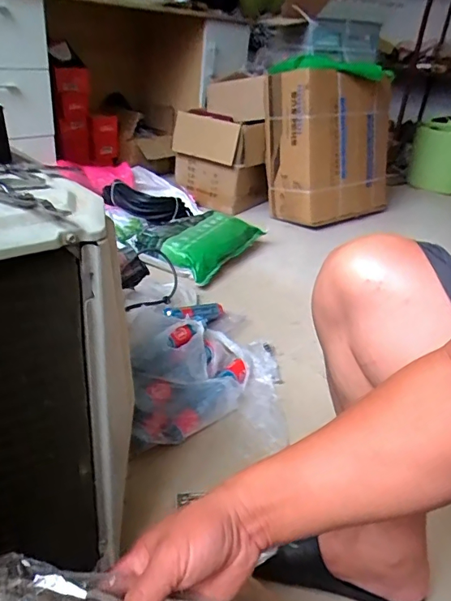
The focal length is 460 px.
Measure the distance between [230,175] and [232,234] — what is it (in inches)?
18.79

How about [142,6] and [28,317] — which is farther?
[142,6]

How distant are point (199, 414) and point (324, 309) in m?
0.461

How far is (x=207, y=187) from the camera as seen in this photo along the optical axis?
2.016 metres

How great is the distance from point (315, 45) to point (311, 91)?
315 millimetres

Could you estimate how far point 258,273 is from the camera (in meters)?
1.572

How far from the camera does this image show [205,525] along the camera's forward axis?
1.189 ft

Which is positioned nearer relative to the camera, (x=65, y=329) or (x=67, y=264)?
(x=67, y=264)

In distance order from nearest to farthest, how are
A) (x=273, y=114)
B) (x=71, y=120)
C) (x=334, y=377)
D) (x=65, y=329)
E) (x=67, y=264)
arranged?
1. (x=67, y=264)
2. (x=65, y=329)
3. (x=334, y=377)
4. (x=273, y=114)
5. (x=71, y=120)

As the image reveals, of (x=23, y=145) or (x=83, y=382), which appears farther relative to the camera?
(x=23, y=145)

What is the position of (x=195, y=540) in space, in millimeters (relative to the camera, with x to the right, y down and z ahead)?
(-23, 184, 350)

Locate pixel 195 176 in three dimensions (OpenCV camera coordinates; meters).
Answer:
(-0.131, -0.549, 2.031)

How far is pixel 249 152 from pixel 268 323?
970 millimetres

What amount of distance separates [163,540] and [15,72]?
1715mm

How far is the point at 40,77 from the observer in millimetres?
1666

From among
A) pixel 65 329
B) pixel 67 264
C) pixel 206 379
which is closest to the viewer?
pixel 67 264

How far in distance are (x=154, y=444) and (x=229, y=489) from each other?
19.14 inches

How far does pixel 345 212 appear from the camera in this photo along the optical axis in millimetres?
2051

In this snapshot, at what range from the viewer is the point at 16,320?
0.414 meters

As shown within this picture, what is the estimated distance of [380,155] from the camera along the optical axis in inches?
85.26

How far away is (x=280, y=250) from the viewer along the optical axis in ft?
5.730

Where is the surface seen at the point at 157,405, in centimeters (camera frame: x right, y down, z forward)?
(-12.9, 20.0, 87.2)

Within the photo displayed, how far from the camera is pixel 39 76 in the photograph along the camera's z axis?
1657mm
